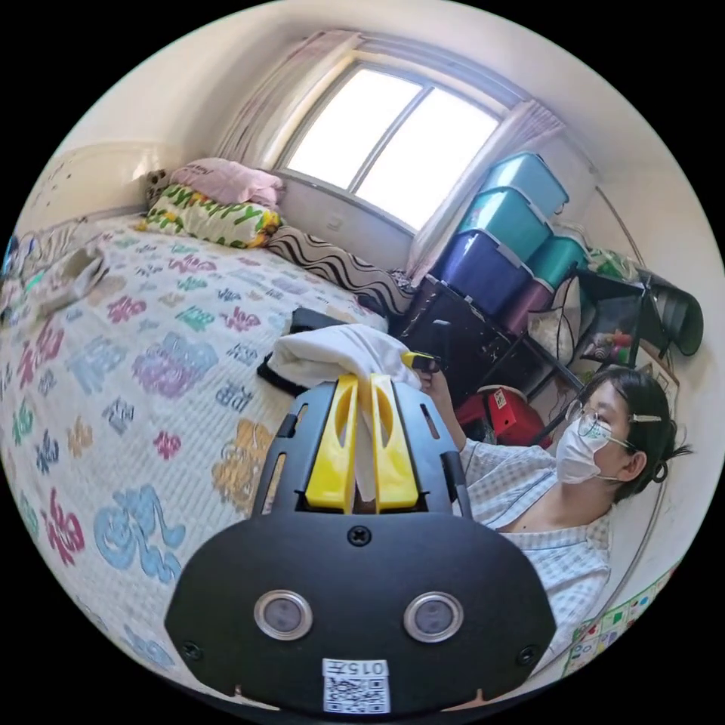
<question>Is the surface at (200, 374) more remote from the camera than the surface at (405, 213)?</question>
<answer>Nope</answer>
<question>How far off is the surface at (503, 261) from whoever took this picture? I need it in m.</question>
<answer>Approximately 0.930 metres</answer>
<question>How far does the surface at (419, 261) lie from the point of view of this shot? I need it in m.</question>
<answer>Approximately 1.431 metres</answer>
<question>Find out if the surface at (393, 534) is farther than 0.02 metres from the camera</question>
<answer>Yep</answer>
<question>Depth estimate for the surface at (507, 332), please. I need it in m.</question>
<answer>Approximately 1.111 metres</answer>
<question>Depth to the surface at (542, 321), please. I need it in m.</question>
<answer>Approximately 0.867 metres</answer>
<question>Estimate the distance that separates the surface at (200, 374) and the surface at (419, 261). I need it in m.</question>
<answer>Approximately 1.529 metres</answer>
